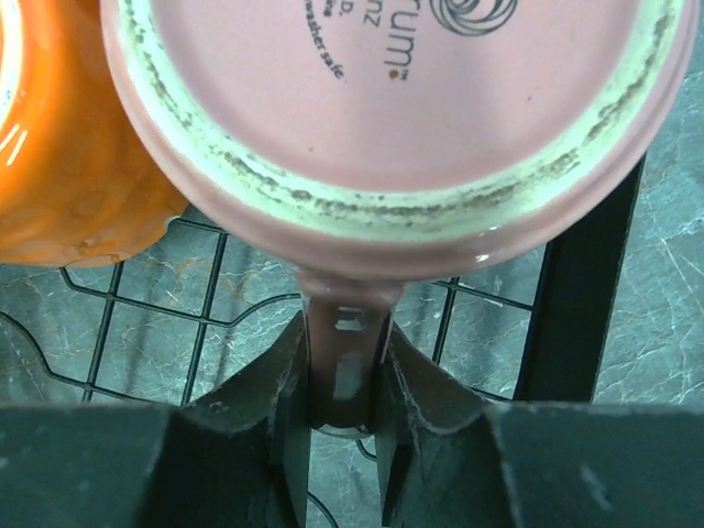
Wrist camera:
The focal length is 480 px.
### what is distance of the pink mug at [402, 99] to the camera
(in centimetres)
About 6.6 centimetres from the camera.

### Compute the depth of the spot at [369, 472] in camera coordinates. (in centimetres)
The spot at [369, 472] sits about 20.0 centimetres away.

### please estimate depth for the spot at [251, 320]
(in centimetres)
Estimated at 20.4 centimetres.

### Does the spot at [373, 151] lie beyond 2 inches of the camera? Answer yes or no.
Yes.

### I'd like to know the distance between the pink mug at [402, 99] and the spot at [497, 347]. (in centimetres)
15.8 centimetres or so.

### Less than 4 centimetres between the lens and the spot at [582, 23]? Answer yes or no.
No.

